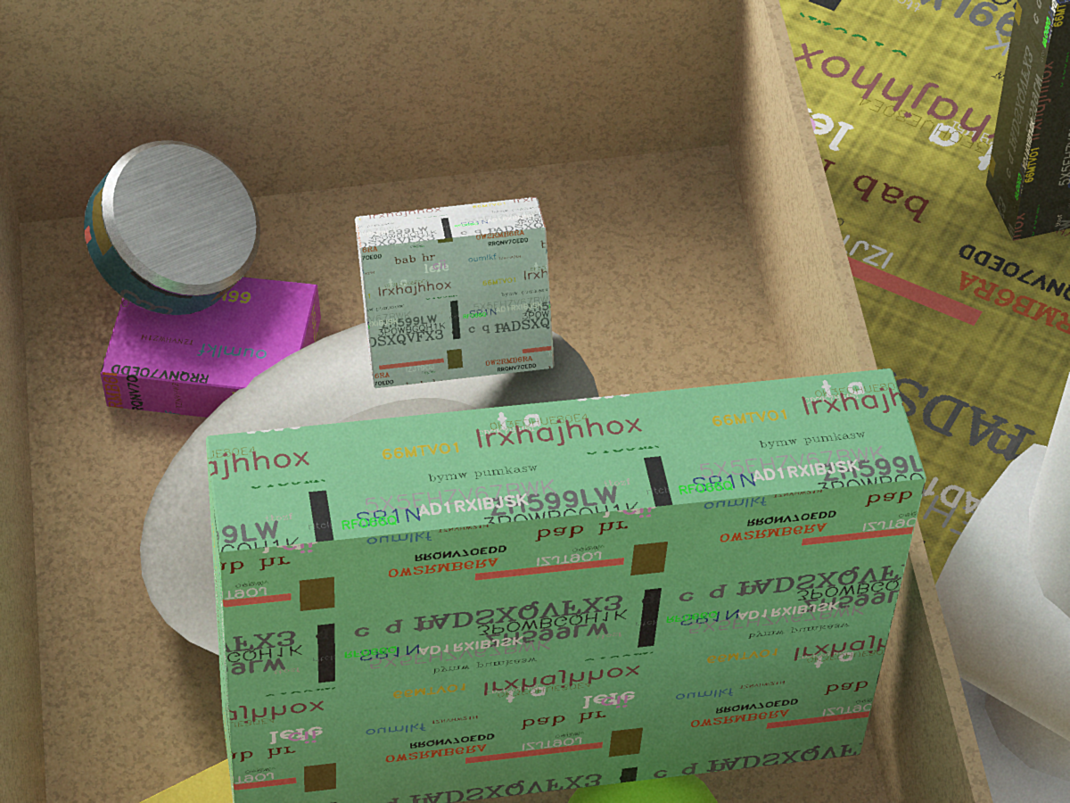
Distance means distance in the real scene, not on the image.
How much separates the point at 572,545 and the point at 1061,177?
19.93 inches

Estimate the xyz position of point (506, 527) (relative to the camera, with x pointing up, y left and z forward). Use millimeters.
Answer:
(-48, 11, 1134)

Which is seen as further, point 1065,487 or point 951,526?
point 951,526

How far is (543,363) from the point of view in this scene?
140.8 centimetres

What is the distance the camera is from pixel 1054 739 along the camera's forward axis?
1.320 meters

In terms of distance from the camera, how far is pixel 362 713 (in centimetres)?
121.5

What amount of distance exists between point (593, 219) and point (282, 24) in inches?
8.05

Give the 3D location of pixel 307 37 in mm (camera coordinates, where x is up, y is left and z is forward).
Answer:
(185, 116, 1511)

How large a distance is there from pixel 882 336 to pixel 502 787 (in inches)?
15.16

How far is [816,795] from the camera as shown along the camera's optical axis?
1375mm

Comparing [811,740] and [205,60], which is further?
[205,60]

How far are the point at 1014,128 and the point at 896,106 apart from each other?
11.5cm

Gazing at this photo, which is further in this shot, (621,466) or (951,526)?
(951,526)

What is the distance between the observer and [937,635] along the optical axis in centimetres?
123.0

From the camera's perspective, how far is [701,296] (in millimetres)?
1556

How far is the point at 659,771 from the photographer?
4.227 ft

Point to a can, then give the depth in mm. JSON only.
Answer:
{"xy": [171, 227], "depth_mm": 1483}

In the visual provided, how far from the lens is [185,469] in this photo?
1.457m
